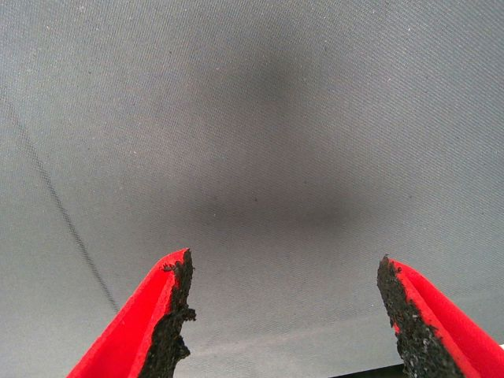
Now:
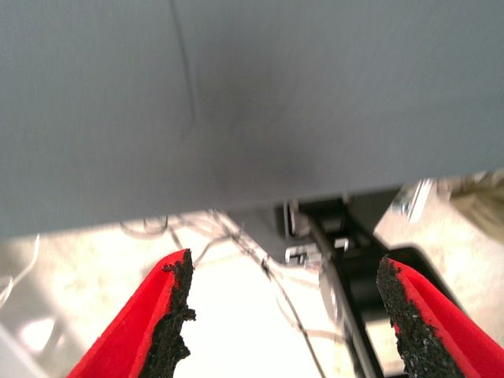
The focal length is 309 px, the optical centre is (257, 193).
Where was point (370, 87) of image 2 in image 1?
[301, 307]
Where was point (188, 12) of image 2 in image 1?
[112, 277]
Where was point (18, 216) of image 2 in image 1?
out of view
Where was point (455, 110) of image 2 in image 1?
hidden
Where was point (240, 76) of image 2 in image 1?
hidden
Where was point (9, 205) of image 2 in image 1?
out of view
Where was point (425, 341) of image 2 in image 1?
on the gripper
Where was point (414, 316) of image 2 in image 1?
on the gripper
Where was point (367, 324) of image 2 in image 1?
out of view
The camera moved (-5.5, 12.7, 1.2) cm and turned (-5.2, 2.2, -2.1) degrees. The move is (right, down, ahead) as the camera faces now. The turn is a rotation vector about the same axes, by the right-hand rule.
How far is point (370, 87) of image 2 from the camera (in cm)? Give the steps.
Match in image 1: (301, 307)
Lens distortion: small
Without the rotation = (301, 307) rotated by (5.2, -2.2, 2.1) degrees = (284, 277)
Disparity in y = 277 − 87 = 190 px
Pixels from centre = 277 − 193 = 84 px
Depth = (focal length × move down − pixels from centre × move ahead) ÷ disparity = (309 × 12.7 − 84 × 1.2) ÷ 190 = (3924.3 − 100.8) ÷ 190 = 3823.5 ÷ 190 = 20.1 cm
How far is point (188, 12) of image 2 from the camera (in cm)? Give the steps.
Match in image 1: (112, 277)
Lens distortion: small
Without the rotation = (112, 277) rotated by (5.2, -2.2, 2.1) degrees = (98, 243)
Disparity in y = 243 − 12 = 231 px
Pixels from centre = 243 − 193 = 50 px
Depth = (focal length × move down − pixels from centre × move ahead) ÷ disparity = (309 × 12.7 − 50 × 1.2) ÷ 231 = (3924.3 − 60) ÷ 231 = 3864.3 ÷ 231 = 16.7 cm
